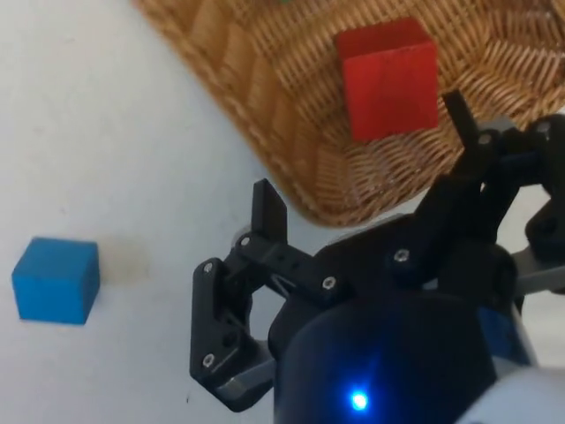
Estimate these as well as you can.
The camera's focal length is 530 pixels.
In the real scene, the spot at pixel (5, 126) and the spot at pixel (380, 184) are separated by 26.3 cm, point to point.
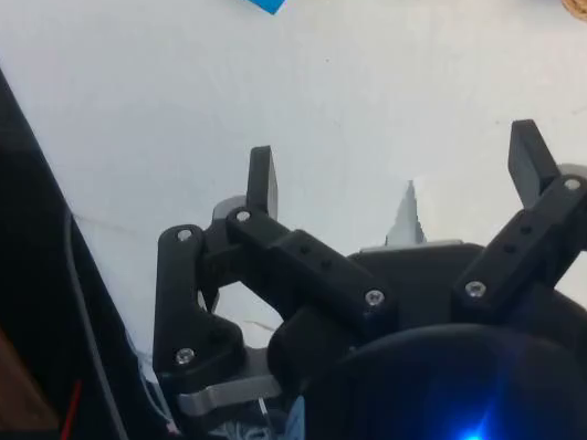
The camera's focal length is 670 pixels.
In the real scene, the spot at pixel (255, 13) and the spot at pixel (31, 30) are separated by 19.6 cm, point to point.
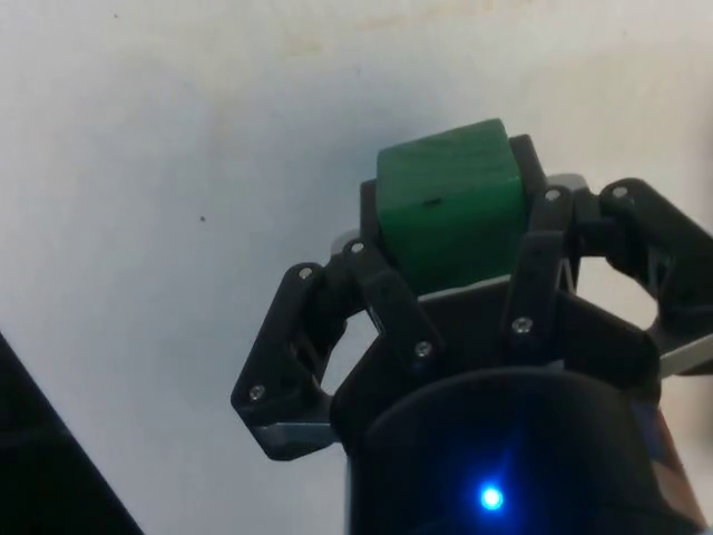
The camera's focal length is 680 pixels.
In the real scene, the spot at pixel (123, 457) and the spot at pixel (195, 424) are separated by 7.5 cm, point to point.
